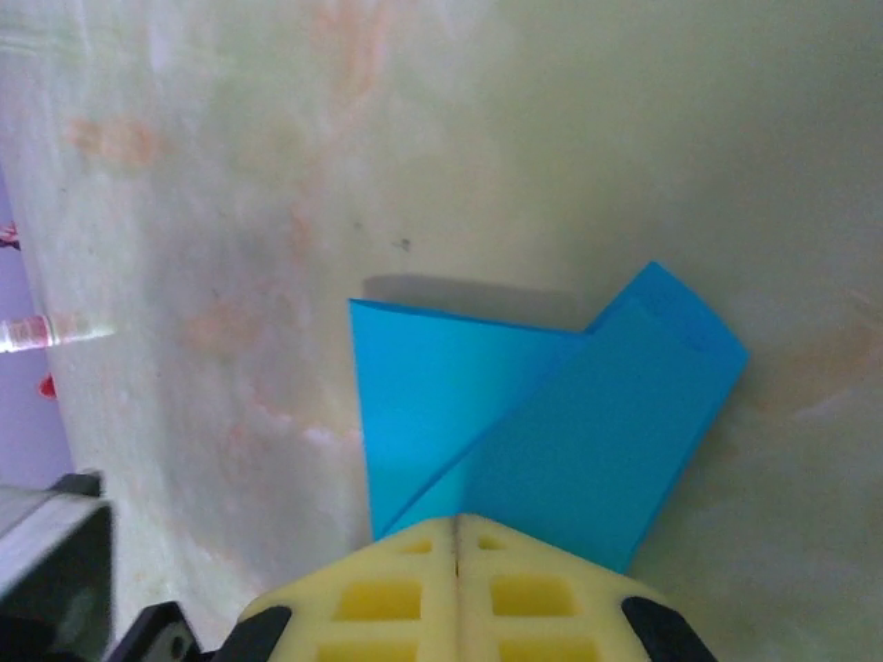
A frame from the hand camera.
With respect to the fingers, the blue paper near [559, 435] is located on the right.
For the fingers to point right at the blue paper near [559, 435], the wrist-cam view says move up.
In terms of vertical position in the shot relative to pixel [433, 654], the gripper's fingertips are further up.
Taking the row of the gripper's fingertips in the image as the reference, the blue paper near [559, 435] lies above it.
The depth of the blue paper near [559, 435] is 3.3 inches.
